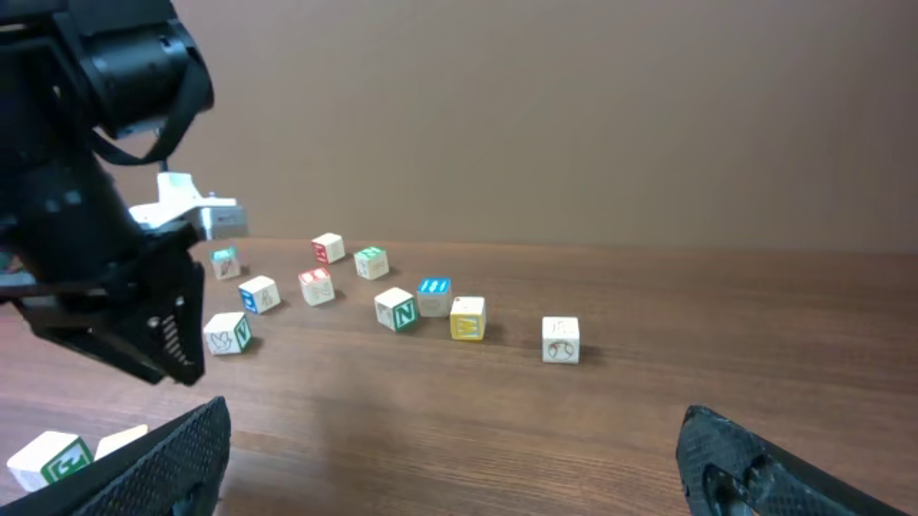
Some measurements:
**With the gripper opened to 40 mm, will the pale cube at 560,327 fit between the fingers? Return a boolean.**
true

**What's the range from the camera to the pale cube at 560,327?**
Its depth is about 39.7 cm.

